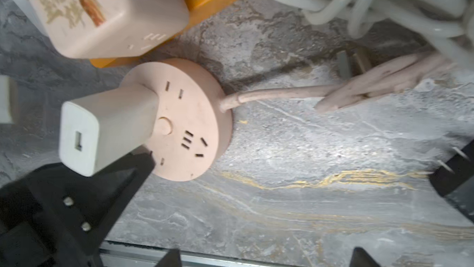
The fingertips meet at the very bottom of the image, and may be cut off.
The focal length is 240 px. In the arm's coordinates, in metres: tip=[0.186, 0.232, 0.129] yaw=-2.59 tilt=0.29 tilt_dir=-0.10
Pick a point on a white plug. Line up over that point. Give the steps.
White plug: at (106, 120)
Where the gripper would land: (302, 149)
Gap right in the picture ≈ -0.117 m
Gap up in the picture ≈ 0.038 m
Picture right, in the arm's axes = (cos(yaw), sin(yaw)) = (cos(-2.59), sin(-2.59)) = (-0.852, -0.524)
Picture up, in the arm's axes = (-sin(yaw), cos(yaw)) = (0.524, -0.852)
Move = gap right · picture right + gap up · picture up = -0.117 · (-0.852, -0.524) + 0.038 · (0.524, -0.852) = (0.120, 0.029) m
Target = tip + move = (0.186, 0.232) + (0.120, 0.029) = (0.306, 0.261) m
Length of the move = √(0.120² + 0.029²) = 0.123 m
Lined up before the move (within 0.02 m)? 0.123 ≥ 0.02, so no
